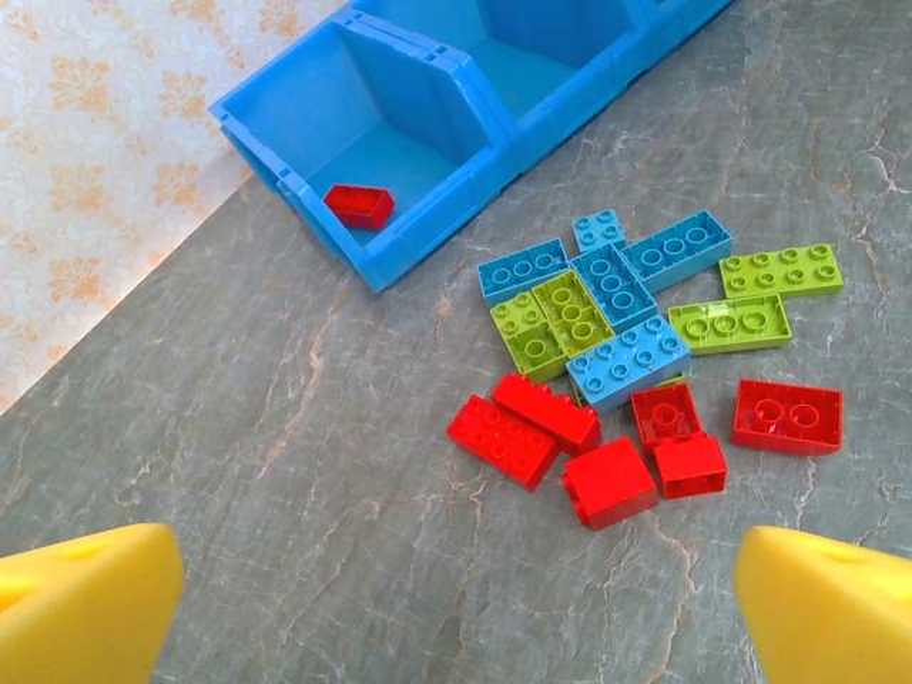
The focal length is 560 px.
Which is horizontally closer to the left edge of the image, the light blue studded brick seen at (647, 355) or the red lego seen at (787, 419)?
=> the light blue studded brick
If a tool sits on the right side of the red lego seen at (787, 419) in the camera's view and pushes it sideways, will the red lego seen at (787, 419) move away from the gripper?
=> no
